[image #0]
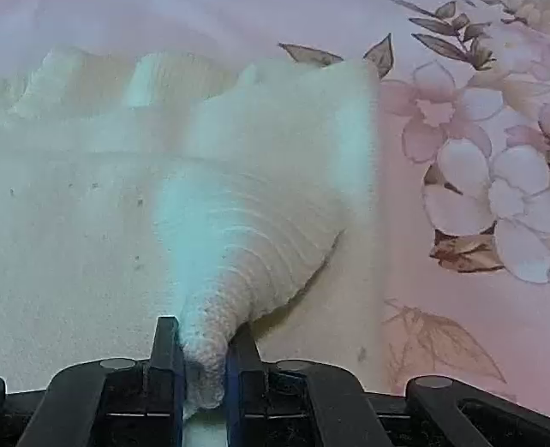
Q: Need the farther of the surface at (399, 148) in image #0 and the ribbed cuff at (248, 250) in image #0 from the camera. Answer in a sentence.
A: The surface at (399, 148) in image #0 is the farther one.
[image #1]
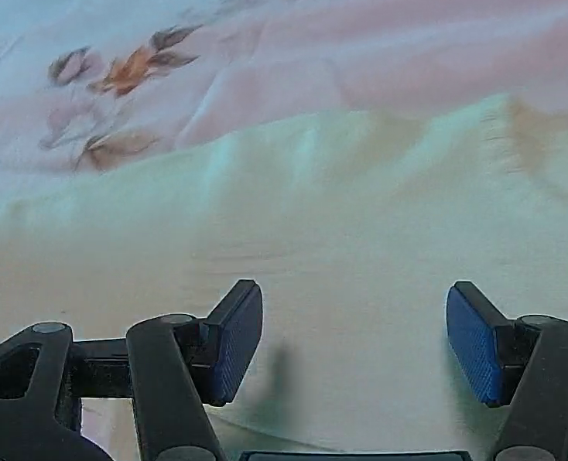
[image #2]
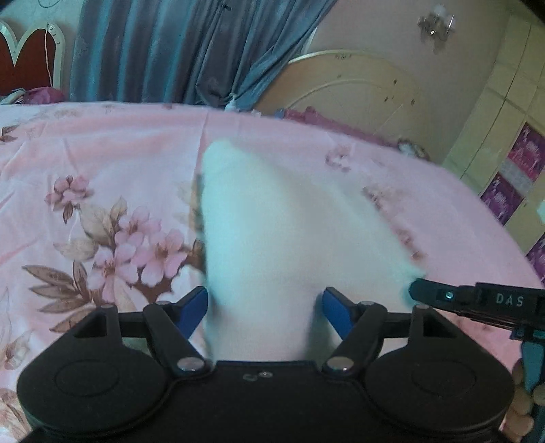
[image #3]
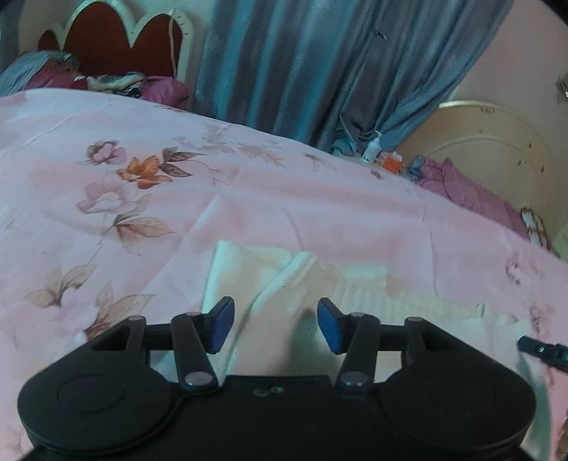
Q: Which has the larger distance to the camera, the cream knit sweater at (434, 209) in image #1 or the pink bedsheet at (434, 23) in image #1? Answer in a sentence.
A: I'd go with the pink bedsheet.
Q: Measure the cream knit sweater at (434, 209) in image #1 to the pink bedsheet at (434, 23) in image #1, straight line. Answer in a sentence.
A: It comes to 5.4 inches.
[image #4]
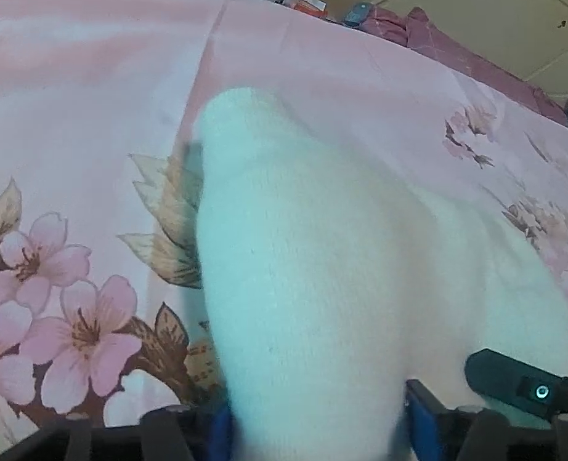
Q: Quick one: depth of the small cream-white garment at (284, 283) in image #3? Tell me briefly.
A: 6.8 inches, roughly.
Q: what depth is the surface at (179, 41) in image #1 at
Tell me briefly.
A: Looks like 14.1 inches.
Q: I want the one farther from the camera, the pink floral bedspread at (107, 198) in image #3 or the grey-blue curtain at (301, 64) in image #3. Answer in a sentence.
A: The grey-blue curtain is farther.
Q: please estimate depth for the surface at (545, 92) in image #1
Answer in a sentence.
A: That's 9.3 inches.
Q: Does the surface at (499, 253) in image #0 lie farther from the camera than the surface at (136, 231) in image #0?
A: yes
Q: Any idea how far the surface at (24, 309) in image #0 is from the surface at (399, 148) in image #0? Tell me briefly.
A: Around 5.7 inches, point to point.
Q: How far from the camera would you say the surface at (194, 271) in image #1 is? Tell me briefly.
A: Maybe 9.0 inches.
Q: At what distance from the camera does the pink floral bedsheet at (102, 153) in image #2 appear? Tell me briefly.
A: Roughly 9.3 inches.
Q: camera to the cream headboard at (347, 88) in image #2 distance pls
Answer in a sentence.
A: I'd estimate 58.2 inches.
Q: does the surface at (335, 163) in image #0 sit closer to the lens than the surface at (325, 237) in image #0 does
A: no
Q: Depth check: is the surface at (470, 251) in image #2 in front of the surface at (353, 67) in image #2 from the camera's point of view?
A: yes
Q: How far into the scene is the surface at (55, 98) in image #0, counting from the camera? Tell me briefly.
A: Depth: 9.3 inches.
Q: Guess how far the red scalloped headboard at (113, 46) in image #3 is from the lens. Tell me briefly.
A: Roughly 39.4 inches from the viewpoint.
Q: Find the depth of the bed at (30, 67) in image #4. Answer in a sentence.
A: I'd estimate 8.3 inches.
